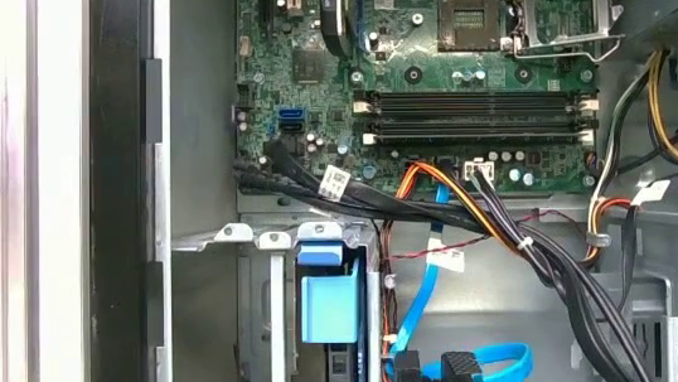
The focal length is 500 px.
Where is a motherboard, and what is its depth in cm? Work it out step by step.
Position in the image: (424, 22)
Opposite edges: (238, 28), (608, 35)
Size in the image = √((608 − 238)² + (35 − 28)²) = 370 px
Real size ≈ 24.3 cm
Depth = focal length × real size ÷ size in the image = 500 × 24.3 ÷ 370 = 32.8 cm
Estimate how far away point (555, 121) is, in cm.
33.2
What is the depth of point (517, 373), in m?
0.205
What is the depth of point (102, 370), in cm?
17.9
